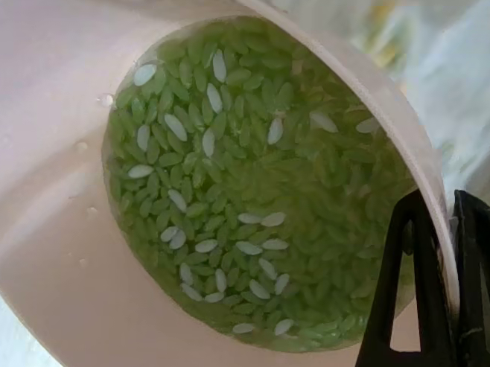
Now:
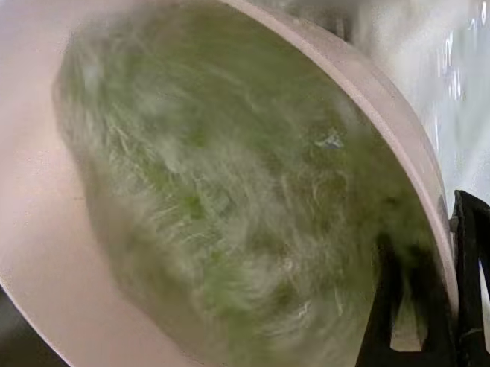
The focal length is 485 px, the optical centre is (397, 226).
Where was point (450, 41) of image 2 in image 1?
out of view
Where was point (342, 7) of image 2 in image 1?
out of view
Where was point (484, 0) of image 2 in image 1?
out of view
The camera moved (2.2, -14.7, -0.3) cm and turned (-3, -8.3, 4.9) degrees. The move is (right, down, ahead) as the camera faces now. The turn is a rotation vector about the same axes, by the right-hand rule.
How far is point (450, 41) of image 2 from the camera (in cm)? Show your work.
In image 1: out of view, so can't triangulate
Depth by eye ≈ 33.7 cm
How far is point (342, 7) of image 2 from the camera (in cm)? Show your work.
In image 1: out of view, so can't triangulate
Depth by eye ≈ 35.9 cm
